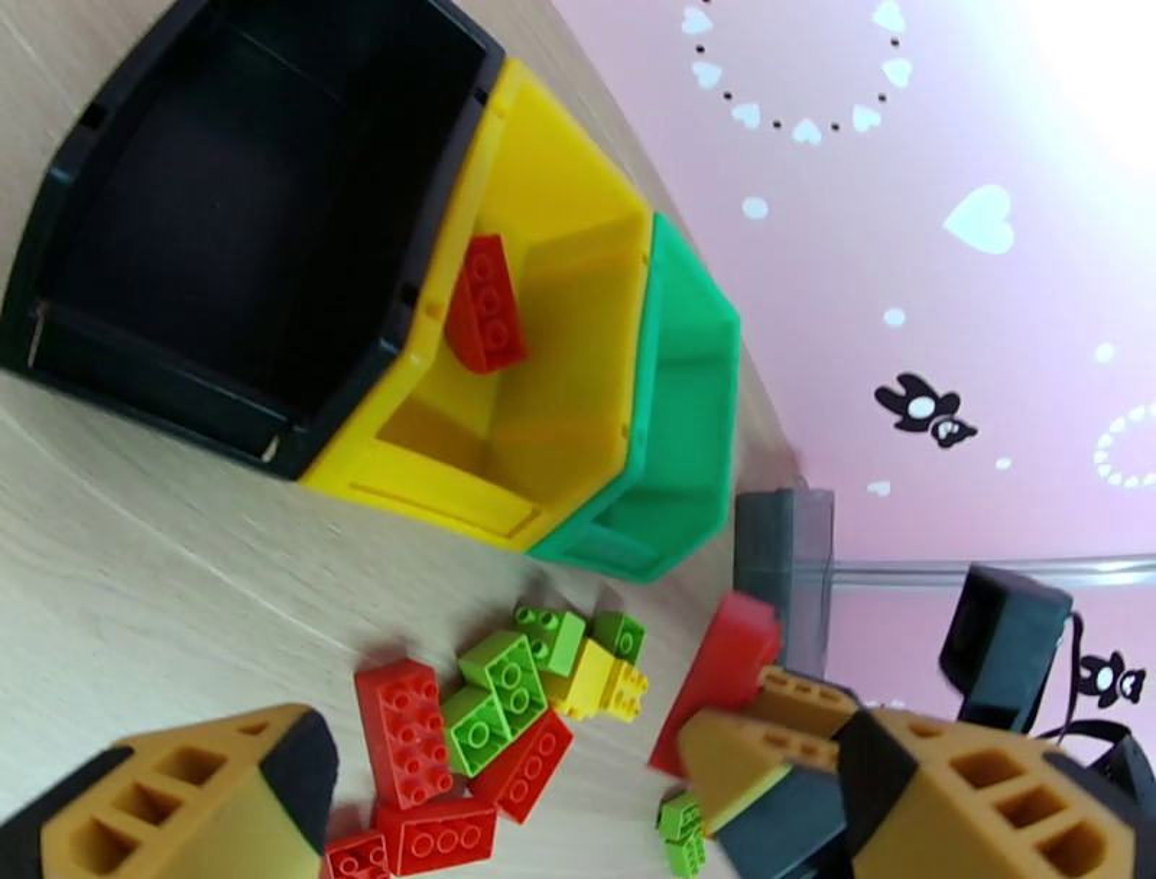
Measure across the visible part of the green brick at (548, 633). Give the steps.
Actual span ~ 3.2 cm
Edge pixels: (543, 672), (552, 610)
Apparent span = sqrt((552 - 543)**2 + (672 - 610)**2) = 63 px
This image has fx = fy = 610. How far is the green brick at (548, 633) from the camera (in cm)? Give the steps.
Depth = focal length * actual span / apparent span = 610 * 3.2 / 63 = 31.0 cm
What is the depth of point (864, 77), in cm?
33.9
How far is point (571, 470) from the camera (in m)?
0.267
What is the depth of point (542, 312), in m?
0.309
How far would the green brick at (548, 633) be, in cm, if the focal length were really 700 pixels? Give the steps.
Depth = focal length * actual span / apparent span = 700 * 3.2 / 63 = 35.6 cm
